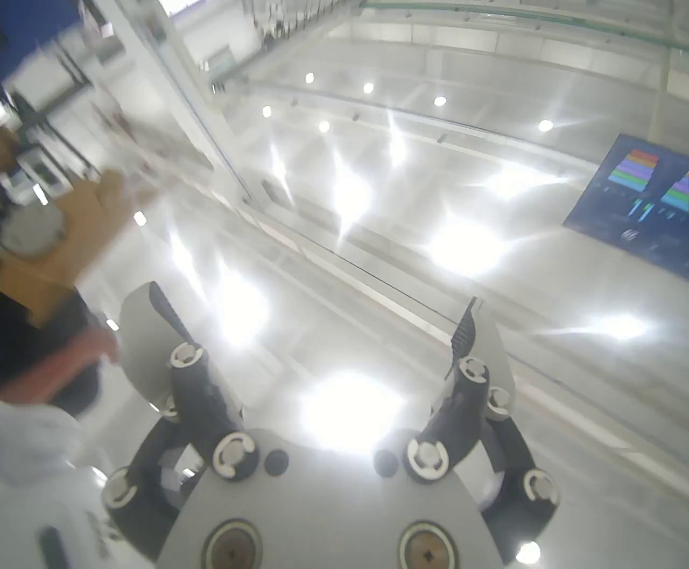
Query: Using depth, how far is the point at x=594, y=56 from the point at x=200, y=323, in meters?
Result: Approximately 8.296 m
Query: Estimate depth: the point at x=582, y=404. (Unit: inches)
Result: Approximately 143.3 in
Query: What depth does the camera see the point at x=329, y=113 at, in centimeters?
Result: Approximately 544.3 cm
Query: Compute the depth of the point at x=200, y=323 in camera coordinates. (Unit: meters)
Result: Approximately 5.748 m
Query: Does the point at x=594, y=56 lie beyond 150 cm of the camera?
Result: Yep
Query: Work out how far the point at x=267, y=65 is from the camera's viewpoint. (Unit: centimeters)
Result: Approximately 544.2 cm
